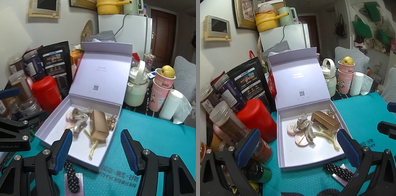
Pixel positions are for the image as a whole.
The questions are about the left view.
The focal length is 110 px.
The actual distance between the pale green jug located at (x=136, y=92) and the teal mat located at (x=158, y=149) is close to 22.5 centimeters.
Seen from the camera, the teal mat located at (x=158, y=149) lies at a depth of 27.2 centimeters.
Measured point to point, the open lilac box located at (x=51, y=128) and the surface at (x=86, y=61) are 31.6 centimeters apart.
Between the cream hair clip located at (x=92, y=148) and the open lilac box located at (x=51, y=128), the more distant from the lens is the open lilac box.
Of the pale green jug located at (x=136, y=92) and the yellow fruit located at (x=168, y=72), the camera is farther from the pale green jug.
